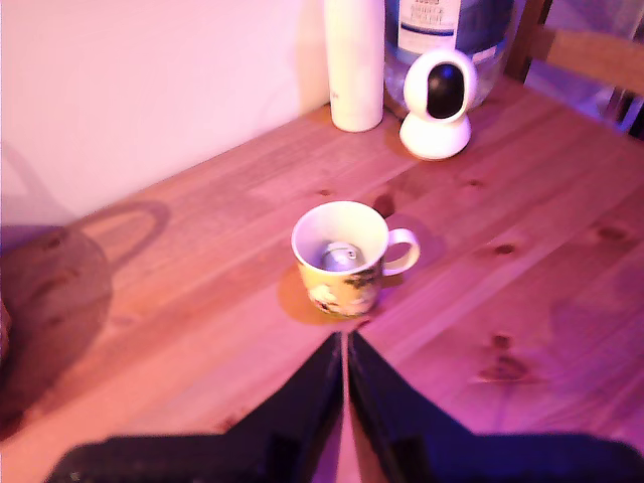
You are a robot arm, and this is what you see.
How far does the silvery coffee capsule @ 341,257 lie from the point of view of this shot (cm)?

~42.1 centimetres

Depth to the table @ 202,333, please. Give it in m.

~0.416 metres

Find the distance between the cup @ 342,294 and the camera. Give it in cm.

~37.9 centimetres

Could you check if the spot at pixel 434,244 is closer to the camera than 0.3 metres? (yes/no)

No

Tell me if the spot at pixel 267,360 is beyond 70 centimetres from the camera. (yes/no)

No

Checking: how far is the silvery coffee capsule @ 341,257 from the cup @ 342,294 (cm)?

~5.2 centimetres

